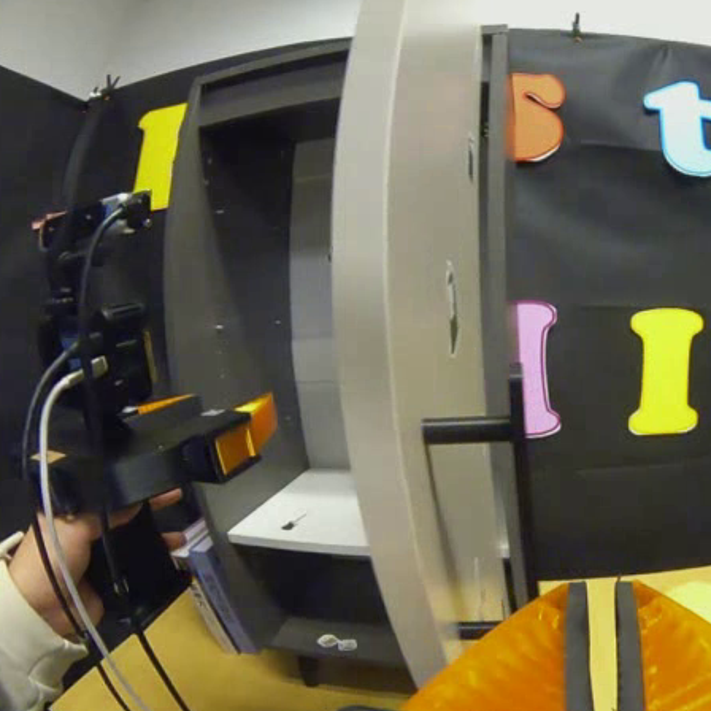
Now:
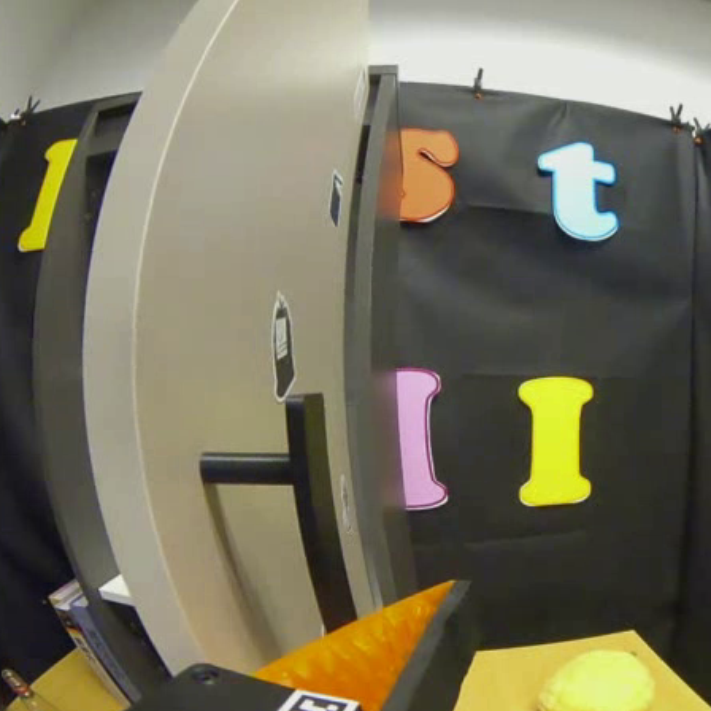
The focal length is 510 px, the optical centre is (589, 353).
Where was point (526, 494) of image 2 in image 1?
[635, 423]
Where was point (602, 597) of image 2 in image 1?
[701, 528]
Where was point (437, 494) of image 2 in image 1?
[551, 422]
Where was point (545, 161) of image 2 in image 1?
[650, 100]
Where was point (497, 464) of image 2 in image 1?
[609, 393]
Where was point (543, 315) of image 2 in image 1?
[653, 248]
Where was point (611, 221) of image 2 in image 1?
out of view
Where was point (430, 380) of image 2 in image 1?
[547, 311]
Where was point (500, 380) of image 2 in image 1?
[613, 311]
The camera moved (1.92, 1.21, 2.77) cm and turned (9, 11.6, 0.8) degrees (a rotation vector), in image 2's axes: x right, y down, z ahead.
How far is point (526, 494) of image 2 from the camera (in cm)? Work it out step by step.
Match in image 1: (635, 423)
Lens distortion: too large to triangulate
Depth by eye ≈ 101.7 cm
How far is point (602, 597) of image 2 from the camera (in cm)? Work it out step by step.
Match in image 1: (701, 528)
Lens distortion: too large to triangulate
Depth by eye ≈ 105.6 cm
